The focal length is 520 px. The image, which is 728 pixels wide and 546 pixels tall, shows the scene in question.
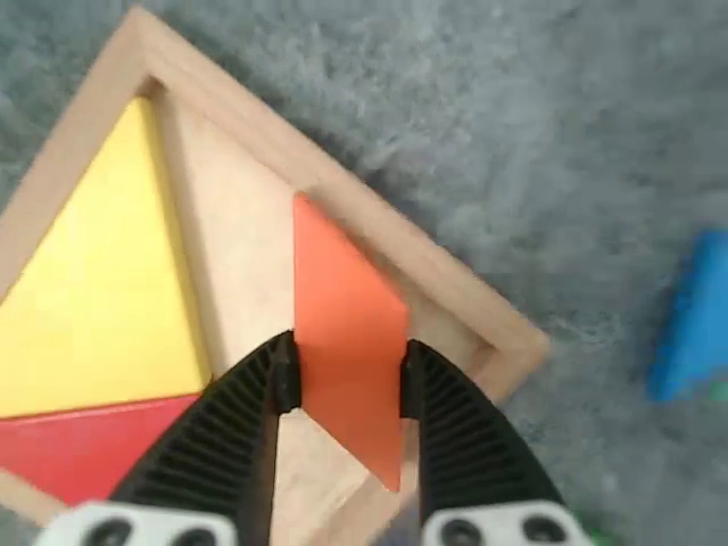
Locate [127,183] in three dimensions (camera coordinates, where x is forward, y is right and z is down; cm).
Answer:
(11.8, -5.3, -1.9)

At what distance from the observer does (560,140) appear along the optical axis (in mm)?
128

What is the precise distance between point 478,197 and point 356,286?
0.133ft

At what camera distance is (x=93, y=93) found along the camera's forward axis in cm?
11.3

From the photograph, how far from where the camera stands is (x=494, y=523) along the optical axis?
0.076 metres

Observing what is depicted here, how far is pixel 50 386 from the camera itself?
12.9 centimetres

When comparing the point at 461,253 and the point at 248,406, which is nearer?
the point at 248,406

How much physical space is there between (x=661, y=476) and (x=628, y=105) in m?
0.109

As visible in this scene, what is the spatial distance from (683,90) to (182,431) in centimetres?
13.7

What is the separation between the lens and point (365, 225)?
4.90 inches

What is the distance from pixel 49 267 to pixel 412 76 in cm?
9.7

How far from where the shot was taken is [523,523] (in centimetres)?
7.6

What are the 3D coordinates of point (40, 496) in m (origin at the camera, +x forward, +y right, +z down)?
(0.137, -0.084, 0.061)

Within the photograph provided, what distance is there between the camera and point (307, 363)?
0.123 m

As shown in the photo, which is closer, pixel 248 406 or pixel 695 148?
pixel 248 406

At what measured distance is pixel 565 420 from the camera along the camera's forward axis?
5.82 inches

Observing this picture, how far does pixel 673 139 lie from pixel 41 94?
15.2cm

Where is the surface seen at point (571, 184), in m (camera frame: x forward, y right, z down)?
(0.131, 0.054, -0.021)

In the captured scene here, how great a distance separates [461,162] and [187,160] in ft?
0.217

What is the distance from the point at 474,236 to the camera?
13.2cm
